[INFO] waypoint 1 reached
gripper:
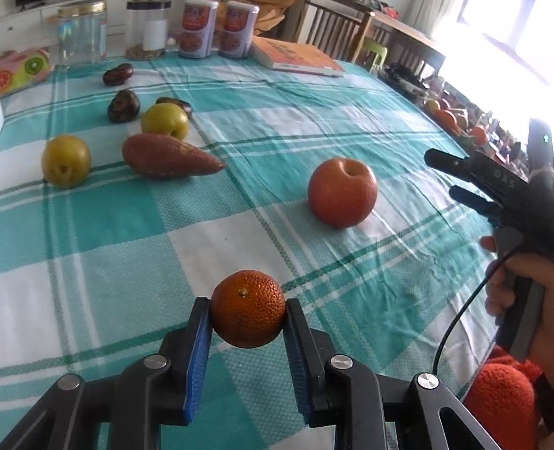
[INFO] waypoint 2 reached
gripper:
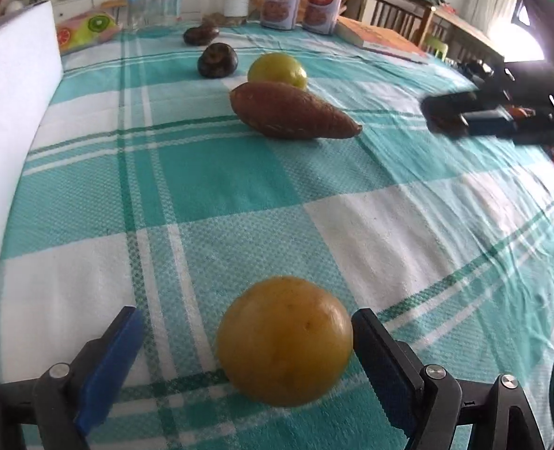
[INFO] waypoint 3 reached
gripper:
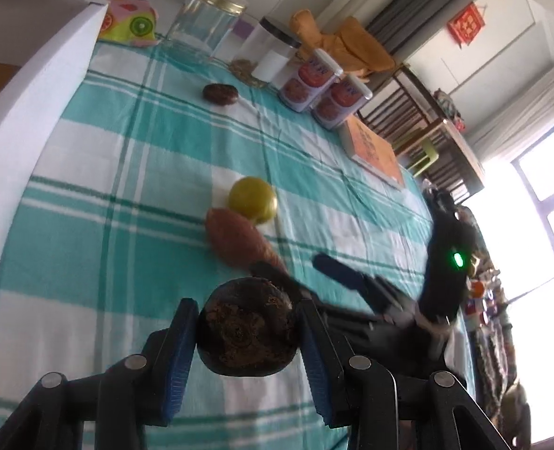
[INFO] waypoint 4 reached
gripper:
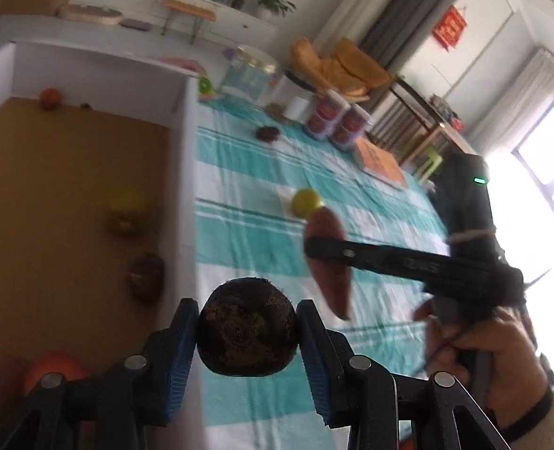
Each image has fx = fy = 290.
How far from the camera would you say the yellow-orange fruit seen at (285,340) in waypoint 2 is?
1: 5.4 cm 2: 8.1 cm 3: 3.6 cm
2: 8.1 cm
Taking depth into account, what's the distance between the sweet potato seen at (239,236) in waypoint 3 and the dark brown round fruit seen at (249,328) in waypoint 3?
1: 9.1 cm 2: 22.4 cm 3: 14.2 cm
3: 14.2 cm
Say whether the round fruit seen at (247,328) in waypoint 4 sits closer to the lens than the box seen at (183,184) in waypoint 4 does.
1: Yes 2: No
1: Yes
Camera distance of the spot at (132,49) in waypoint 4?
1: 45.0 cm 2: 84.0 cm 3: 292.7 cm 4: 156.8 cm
4: 156.8 cm
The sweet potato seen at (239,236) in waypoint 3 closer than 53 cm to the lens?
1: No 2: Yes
2: Yes
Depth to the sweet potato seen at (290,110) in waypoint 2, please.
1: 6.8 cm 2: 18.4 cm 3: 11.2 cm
2: 18.4 cm
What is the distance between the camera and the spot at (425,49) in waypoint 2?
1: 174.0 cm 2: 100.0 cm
1: 174.0 cm
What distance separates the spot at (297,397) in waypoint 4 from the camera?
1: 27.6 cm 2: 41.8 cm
1: 27.6 cm
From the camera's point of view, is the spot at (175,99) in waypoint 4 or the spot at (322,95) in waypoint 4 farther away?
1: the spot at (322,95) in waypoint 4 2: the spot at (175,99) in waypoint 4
1: the spot at (322,95) in waypoint 4
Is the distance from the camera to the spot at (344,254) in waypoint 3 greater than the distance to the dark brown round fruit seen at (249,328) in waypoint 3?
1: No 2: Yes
2: Yes
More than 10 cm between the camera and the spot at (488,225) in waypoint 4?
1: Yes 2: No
1: Yes
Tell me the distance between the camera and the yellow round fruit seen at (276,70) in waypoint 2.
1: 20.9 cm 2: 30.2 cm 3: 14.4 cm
1: 20.9 cm
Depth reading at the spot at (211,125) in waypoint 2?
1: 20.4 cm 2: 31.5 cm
1: 20.4 cm
